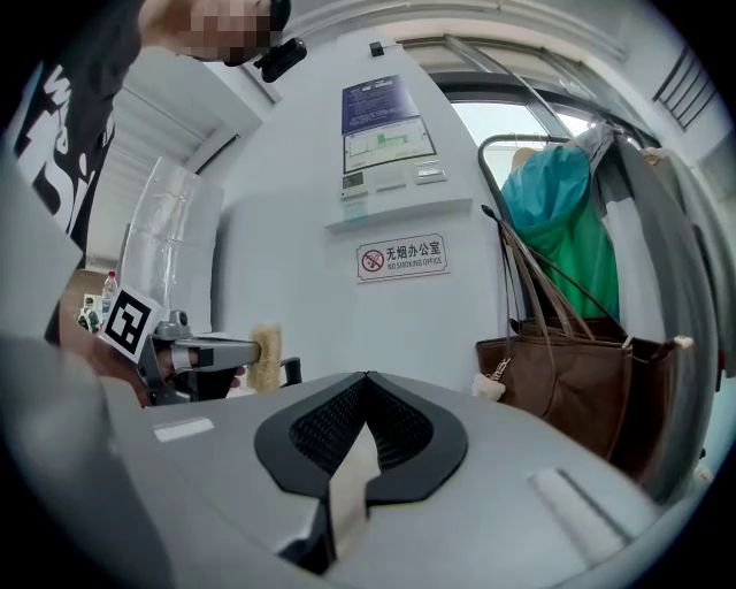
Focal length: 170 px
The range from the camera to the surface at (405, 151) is 17.6 inches.
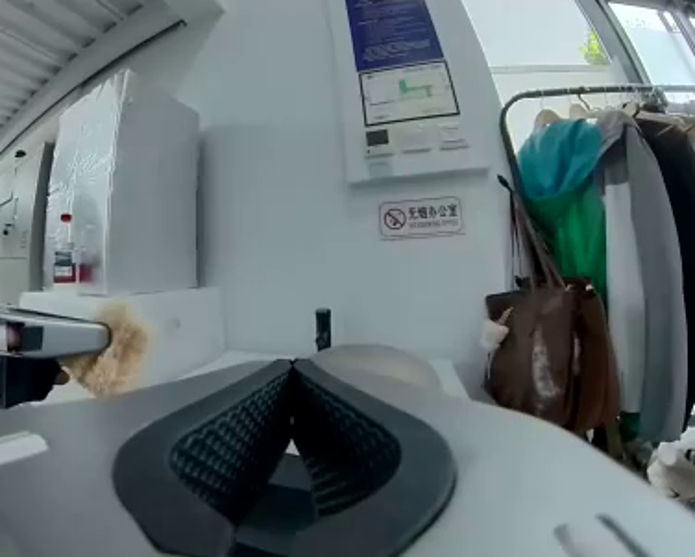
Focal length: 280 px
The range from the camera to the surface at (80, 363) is 6.8 inches.
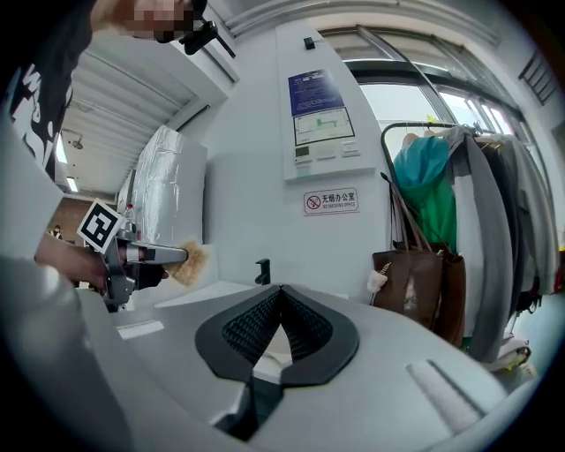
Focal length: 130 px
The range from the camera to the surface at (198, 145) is 29.2 inches.
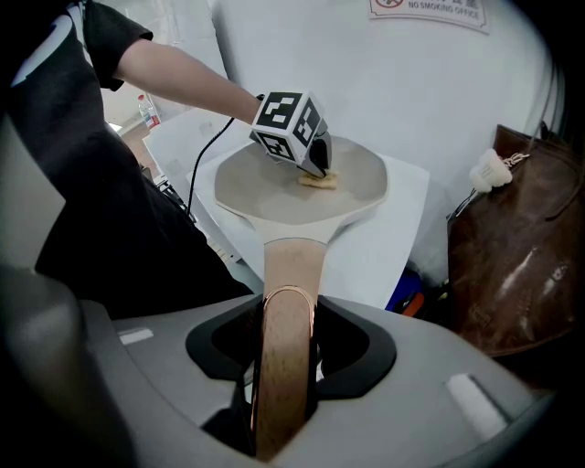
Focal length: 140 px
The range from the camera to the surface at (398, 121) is 9.3 inches.
